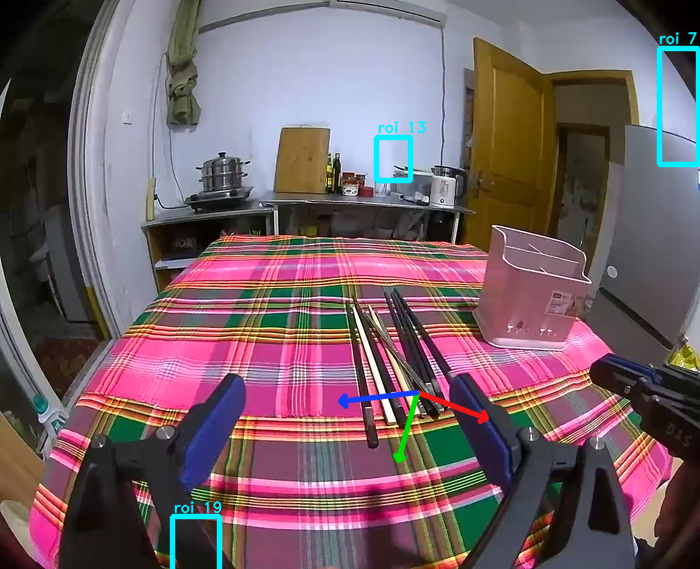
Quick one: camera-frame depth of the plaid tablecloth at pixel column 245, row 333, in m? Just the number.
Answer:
0.31
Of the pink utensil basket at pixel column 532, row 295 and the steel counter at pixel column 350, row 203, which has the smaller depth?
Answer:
pink utensil basket
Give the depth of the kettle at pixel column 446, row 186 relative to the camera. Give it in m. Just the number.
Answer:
1.30
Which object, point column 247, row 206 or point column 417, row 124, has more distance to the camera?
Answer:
point column 417, row 124
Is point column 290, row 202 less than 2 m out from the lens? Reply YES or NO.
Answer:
YES
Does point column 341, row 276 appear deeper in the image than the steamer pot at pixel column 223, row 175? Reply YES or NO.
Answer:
NO
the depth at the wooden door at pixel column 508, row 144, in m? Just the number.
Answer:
1.29
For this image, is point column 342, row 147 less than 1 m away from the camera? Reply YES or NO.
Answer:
NO
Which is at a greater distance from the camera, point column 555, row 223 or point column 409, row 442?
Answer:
point column 555, row 223
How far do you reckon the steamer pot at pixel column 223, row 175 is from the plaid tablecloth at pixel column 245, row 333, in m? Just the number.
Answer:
1.26
